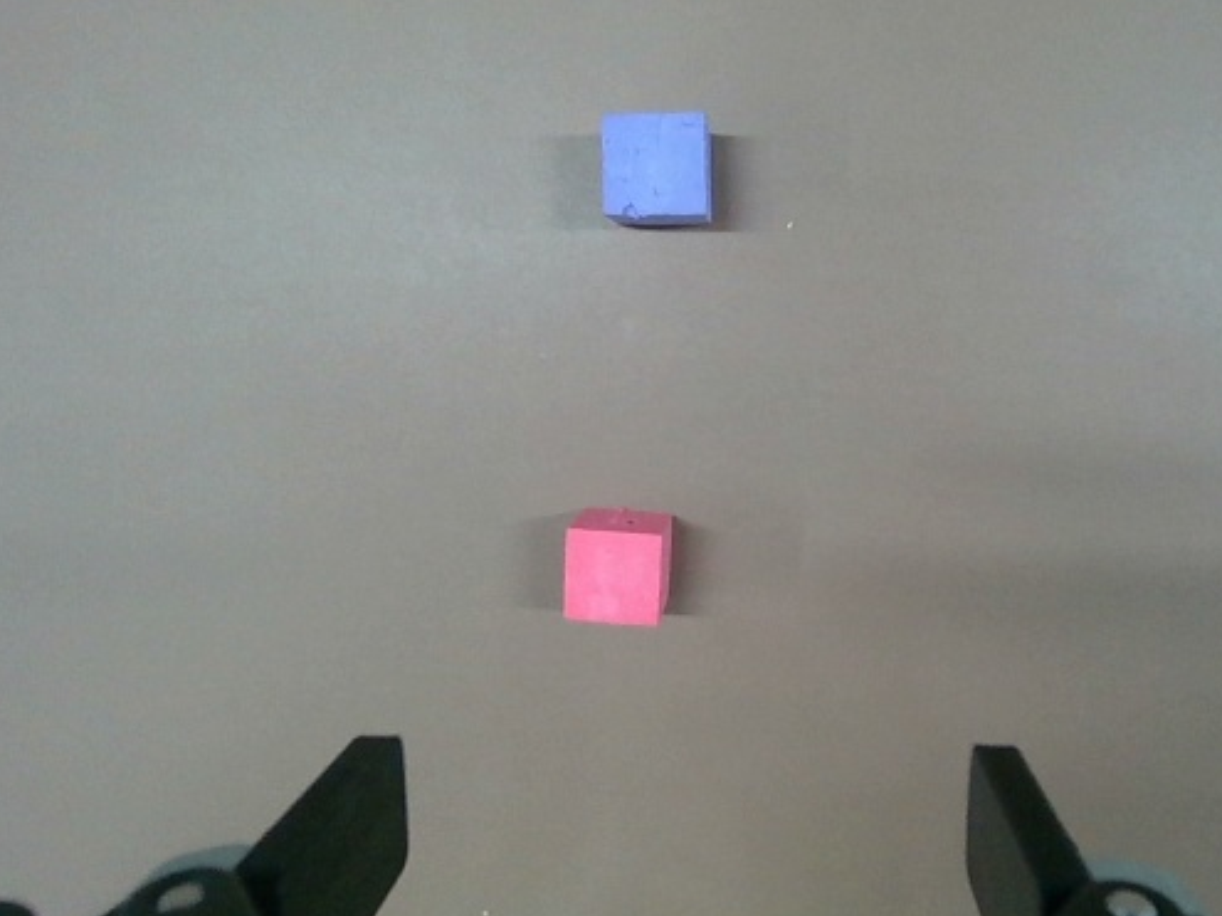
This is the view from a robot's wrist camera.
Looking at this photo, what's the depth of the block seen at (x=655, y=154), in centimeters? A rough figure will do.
Approximately 56 cm.
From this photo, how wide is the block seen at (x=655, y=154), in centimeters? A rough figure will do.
Approximately 6 cm.
